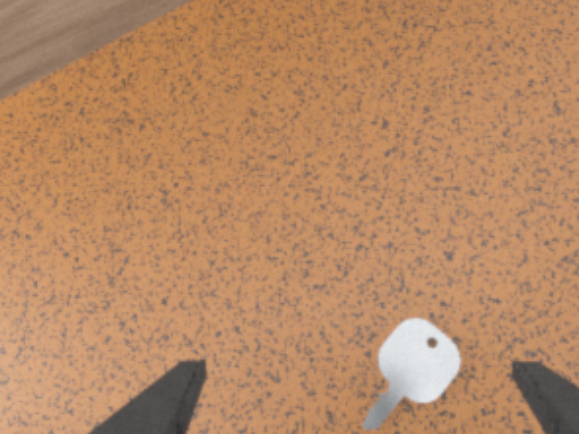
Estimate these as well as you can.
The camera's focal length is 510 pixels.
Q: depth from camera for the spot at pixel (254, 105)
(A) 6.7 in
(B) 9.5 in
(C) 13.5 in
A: B
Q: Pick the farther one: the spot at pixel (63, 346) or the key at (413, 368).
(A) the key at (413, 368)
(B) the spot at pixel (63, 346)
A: B
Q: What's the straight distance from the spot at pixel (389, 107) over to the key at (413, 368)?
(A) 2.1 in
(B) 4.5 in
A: B
